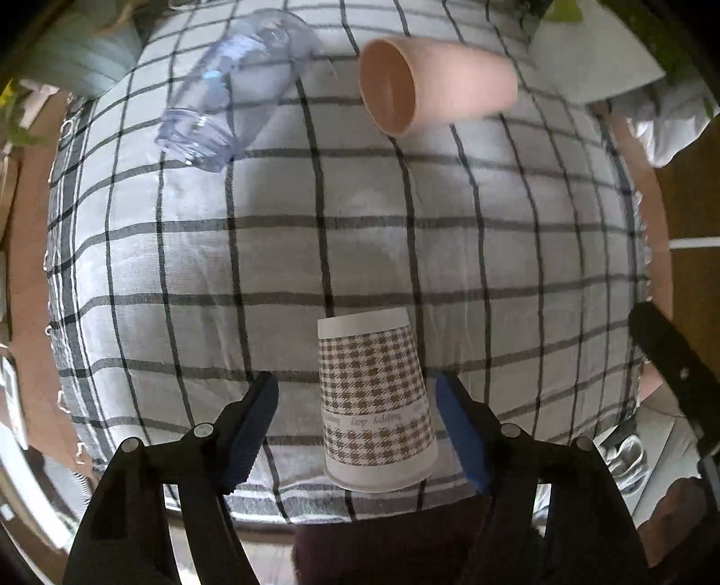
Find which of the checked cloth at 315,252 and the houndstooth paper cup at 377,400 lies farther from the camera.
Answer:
checked cloth
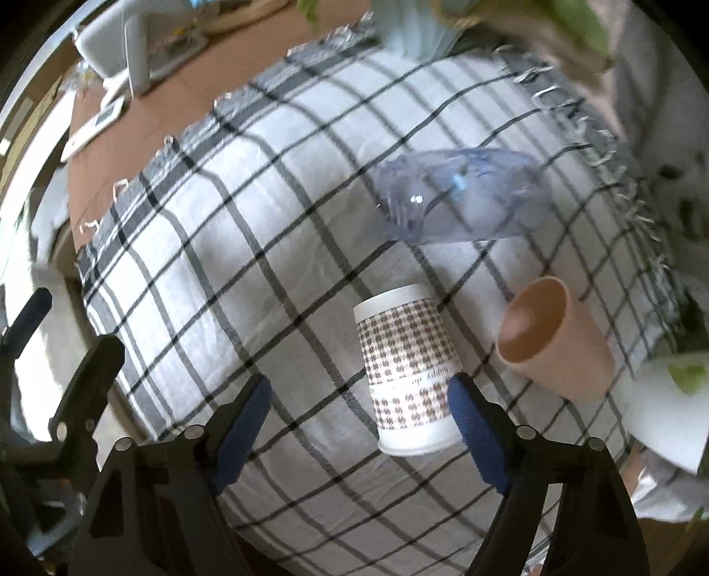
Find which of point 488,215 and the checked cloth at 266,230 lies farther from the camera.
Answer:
checked cloth at 266,230
